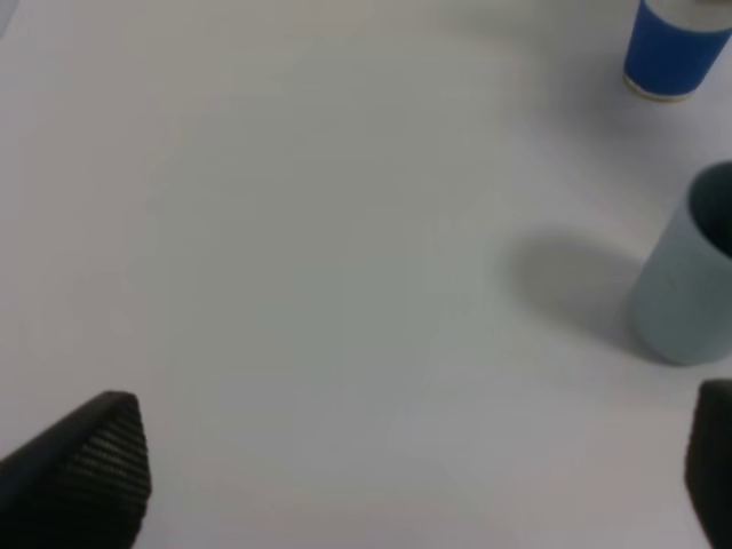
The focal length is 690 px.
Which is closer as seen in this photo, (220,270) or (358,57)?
(220,270)

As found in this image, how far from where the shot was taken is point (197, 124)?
49.8 centimetres

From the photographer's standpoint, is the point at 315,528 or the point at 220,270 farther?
the point at 220,270

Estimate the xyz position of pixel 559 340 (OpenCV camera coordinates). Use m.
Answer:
(0.110, 0.039, 0.394)

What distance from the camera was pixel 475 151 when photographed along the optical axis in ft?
1.589

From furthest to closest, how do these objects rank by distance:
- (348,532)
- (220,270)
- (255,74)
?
(255,74) > (220,270) > (348,532)

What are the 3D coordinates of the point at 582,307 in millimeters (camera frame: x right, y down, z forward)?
(127, 21, 408)

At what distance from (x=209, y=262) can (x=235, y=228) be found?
0.030 metres

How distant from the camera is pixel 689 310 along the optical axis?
35.1 centimetres

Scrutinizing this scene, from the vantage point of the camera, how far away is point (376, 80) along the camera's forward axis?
1.722 feet

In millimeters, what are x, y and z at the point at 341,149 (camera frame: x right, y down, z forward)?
(-16, -85, 485)

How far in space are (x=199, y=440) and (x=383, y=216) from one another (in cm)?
18.2

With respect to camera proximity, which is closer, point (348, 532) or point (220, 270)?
point (348, 532)

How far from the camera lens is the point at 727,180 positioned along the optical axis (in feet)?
1.129

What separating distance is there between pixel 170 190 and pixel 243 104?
3.64 inches

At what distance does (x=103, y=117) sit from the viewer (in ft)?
1.646

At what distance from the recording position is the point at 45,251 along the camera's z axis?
1.407 ft

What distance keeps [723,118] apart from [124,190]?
0.421 metres

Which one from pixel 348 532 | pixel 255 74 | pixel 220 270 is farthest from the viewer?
pixel 255 74

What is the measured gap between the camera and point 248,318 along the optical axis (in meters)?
0.401

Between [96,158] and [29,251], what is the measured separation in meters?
0.084

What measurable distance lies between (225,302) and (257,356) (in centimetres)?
4.3

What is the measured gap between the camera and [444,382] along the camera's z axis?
0.375 metres
